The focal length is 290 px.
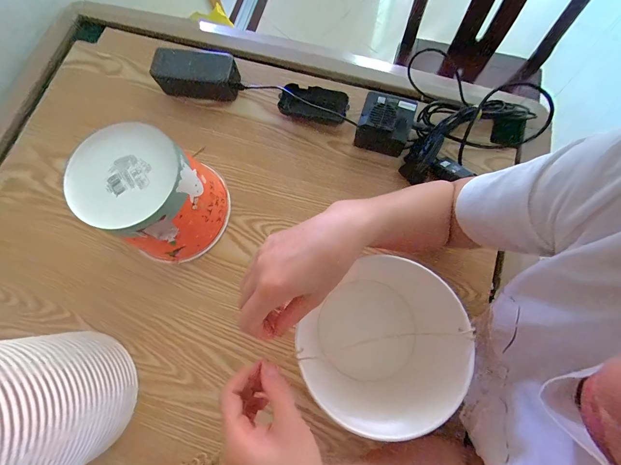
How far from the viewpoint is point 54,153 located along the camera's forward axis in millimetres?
482

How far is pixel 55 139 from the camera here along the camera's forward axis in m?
0.486

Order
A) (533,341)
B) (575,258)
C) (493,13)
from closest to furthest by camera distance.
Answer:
(575,258) → (533,341) → (493,13)

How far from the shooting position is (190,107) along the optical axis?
0.492 meters

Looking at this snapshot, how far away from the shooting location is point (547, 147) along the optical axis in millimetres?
515

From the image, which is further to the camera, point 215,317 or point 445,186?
point 215,317

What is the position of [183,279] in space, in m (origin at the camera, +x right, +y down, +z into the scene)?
(-0.185, 0.069, 0.424)

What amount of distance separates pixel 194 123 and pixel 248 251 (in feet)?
0.787

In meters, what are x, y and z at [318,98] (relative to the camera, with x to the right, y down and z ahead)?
(0.014, -0.215, 0.465)

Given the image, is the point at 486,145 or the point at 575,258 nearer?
the point at 575,258

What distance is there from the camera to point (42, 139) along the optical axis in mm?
485

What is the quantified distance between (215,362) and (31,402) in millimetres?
188

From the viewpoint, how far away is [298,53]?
516mm

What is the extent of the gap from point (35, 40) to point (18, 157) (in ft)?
0.888

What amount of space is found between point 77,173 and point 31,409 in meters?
0.254

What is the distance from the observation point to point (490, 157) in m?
0.451

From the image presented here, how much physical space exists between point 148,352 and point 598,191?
1.659ft

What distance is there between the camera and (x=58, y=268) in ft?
1.420

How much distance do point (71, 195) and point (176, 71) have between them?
266 mm

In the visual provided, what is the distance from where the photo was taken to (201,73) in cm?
46.7

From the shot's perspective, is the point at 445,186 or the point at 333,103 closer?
the point at 445,186

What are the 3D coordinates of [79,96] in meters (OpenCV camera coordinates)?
(-0.400, -0.237, 0.505)

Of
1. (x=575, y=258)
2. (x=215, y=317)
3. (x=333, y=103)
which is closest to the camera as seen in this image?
(x=575, y=258)
